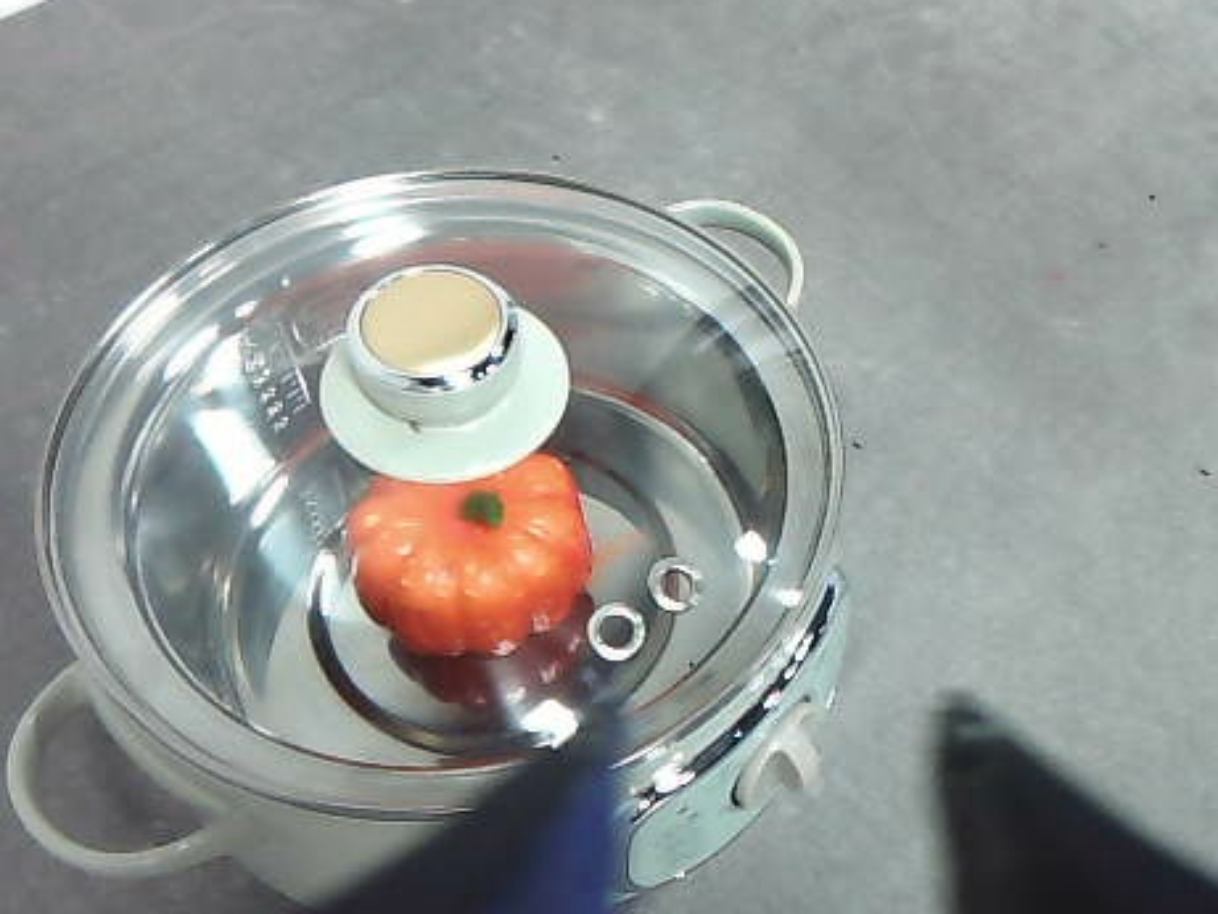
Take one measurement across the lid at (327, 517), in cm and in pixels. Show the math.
True size ≈ 24.1 cm
Edge pixels: (54, 598), (817, 373)
Size in pixels = √((817 - 54)² + (598 - 373)²) = 795 px
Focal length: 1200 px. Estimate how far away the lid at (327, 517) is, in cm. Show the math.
Depth = focal length × true size / size in pixels = 1200 × 24.1 / 795 = 36.4 cm
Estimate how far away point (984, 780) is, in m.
0.11
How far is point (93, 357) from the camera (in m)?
0.39
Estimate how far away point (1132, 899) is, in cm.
8.7
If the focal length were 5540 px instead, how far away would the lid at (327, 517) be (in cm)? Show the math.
Depth = focal length × true size / size in pixels = 5540 × 24.1 / 795 = 167.9 cm
